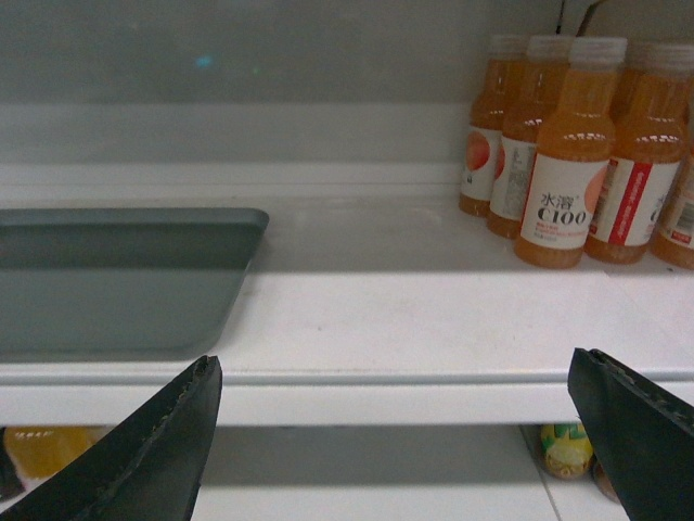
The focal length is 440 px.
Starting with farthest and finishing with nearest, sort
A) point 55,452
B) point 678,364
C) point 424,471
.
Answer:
point 424,471, point 55,452, point 678,364

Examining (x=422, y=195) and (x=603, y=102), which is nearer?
(x=603, y=102)

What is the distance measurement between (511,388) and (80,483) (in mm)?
268

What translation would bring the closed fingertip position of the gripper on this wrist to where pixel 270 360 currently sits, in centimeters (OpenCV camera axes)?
(-6.7, 4.2, 19.8)

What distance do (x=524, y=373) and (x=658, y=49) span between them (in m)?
0.303

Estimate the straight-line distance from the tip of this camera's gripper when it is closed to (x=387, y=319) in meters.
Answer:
0.242

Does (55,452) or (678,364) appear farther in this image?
(55,452)

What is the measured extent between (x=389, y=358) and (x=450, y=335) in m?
0.054

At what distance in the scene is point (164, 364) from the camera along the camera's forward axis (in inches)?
11.49

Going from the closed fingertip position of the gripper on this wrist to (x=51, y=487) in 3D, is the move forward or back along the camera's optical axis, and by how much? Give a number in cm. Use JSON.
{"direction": "back", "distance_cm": 3.9}

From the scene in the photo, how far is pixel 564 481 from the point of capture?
0.539 metres

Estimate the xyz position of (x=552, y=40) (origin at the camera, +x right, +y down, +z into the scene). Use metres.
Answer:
(0.180, -0.206, 0.394)

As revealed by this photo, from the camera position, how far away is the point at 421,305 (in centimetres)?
36.1

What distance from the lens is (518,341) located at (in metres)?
0.320

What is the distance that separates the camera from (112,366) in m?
0.290

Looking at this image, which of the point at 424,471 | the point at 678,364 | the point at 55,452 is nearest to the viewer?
the point at 678,364

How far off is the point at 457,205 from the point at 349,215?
140 mm

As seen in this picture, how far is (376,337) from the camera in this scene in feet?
1.058

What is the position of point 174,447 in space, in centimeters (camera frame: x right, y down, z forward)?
(-3.3, 3.3, 7.8)

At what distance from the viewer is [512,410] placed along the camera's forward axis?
289mm

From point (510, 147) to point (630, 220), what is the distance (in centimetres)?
13.3

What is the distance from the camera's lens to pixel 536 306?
36.4 centimetres

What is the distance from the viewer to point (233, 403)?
283 millimetres

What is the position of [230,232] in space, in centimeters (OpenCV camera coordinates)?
(-13.7, -3.7, 47.7)

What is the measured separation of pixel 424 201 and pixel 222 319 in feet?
1.112

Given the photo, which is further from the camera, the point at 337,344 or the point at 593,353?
the point at 337,344

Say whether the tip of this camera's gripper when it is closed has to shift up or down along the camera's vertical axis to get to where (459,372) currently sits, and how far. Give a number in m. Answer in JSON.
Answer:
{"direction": "down", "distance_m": 0.049}
